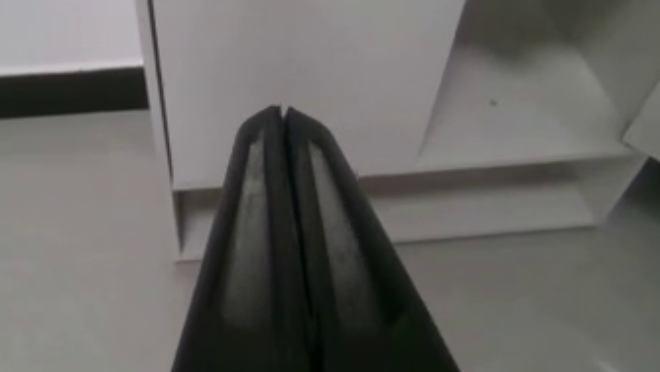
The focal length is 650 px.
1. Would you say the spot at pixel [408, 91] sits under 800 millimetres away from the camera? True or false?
true
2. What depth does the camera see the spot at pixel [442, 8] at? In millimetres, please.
about 477 millimetres
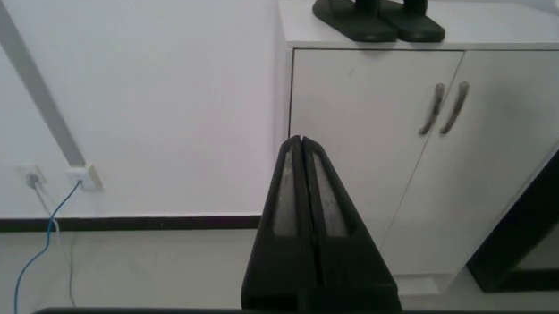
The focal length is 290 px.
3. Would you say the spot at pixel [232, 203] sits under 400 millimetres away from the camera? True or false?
false
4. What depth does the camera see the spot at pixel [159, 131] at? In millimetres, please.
about 731 millimetres
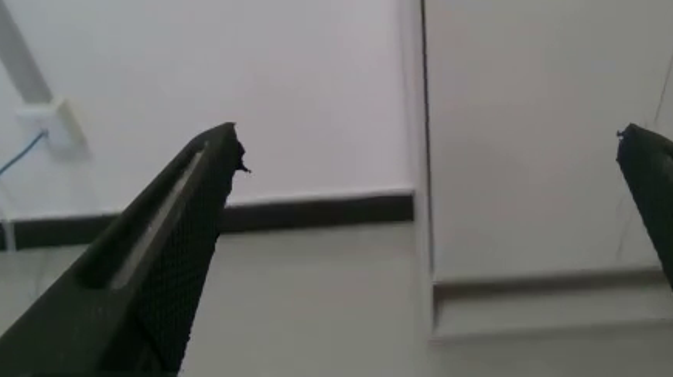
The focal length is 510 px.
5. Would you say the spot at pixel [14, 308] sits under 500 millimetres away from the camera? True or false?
false
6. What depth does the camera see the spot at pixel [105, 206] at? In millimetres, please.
about 875 millimetres
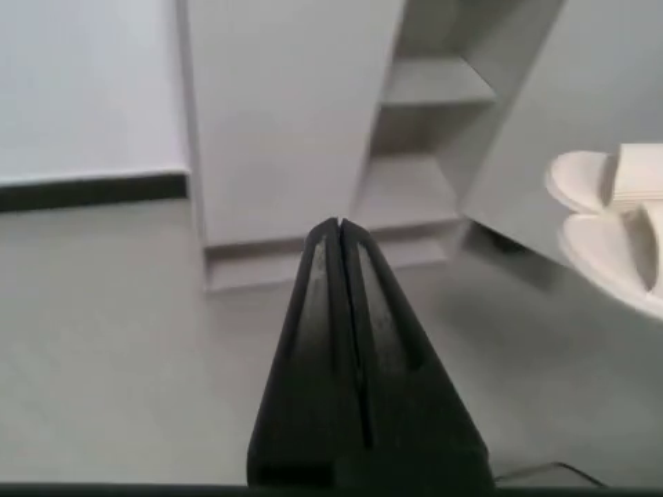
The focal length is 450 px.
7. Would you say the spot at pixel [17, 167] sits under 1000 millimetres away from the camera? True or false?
true
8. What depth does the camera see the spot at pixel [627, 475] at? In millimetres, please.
about 710 millimetres
